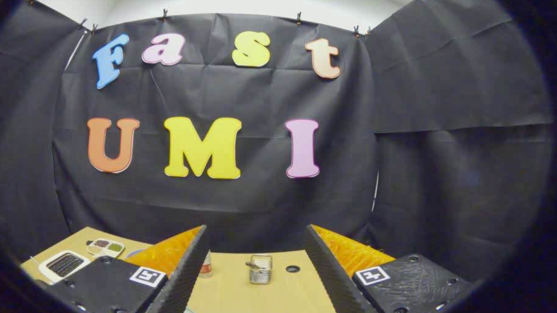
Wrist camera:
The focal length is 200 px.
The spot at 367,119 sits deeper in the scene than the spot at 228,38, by 156 mm.
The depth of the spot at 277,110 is 945 mm.
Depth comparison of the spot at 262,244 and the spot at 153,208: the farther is the spot at 262,244.
